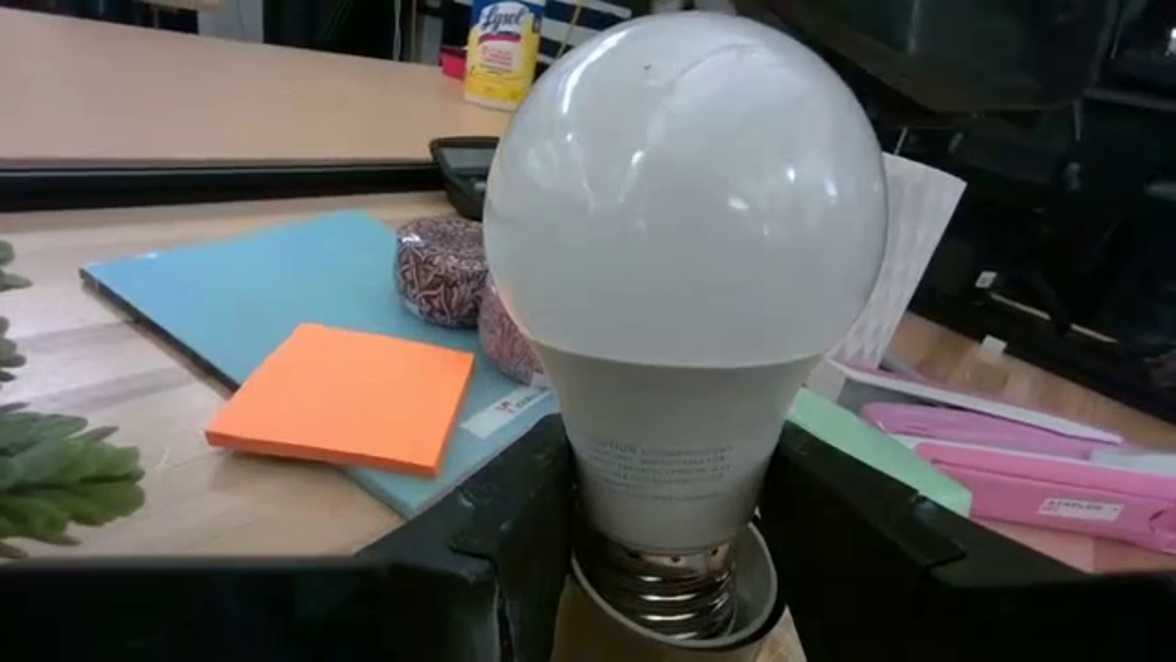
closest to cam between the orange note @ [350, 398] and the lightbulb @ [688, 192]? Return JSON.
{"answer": "lightbulb"}
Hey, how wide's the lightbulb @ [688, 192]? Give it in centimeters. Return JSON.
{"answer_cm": 4.7}
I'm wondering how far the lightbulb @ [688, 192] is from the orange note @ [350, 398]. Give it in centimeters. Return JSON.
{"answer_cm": 18.8}
